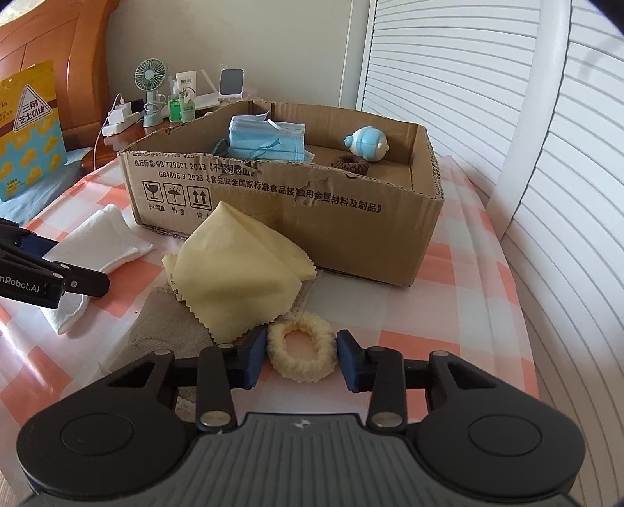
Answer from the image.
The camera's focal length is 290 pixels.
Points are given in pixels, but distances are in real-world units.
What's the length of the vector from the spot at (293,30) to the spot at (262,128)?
78.5 cm
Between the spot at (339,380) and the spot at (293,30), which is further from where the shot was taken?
the spot at (293,30)
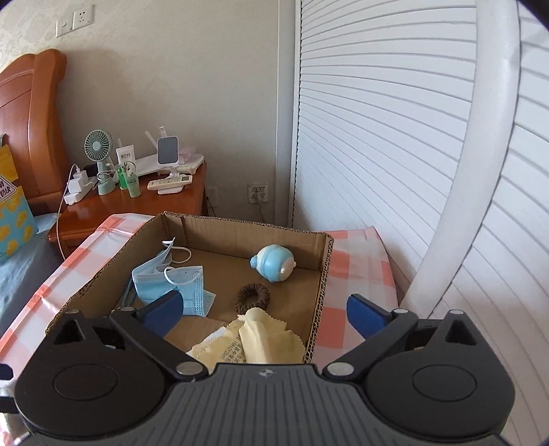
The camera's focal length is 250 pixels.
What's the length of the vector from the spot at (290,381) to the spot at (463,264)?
24.4 cm
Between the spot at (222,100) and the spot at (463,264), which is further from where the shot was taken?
the spot at (222,100)
